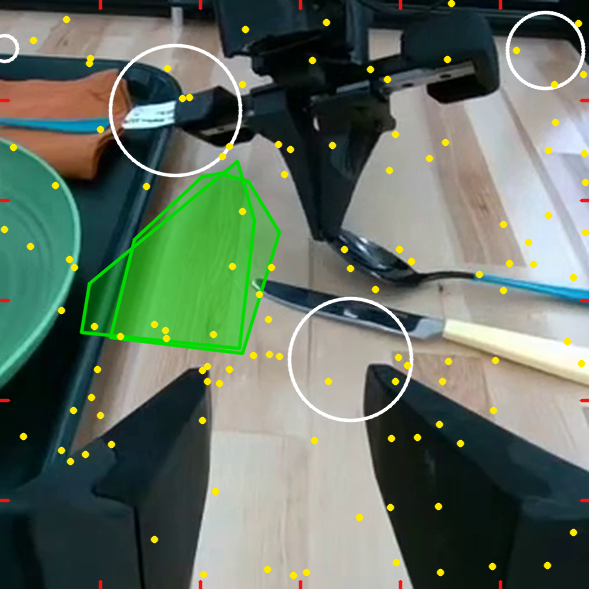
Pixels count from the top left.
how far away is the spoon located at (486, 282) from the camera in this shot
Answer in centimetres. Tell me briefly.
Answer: The spoon located at (486, 282) sits about 33.8cm away.
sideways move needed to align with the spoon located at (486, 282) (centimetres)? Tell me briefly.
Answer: Around 13.4cm right.
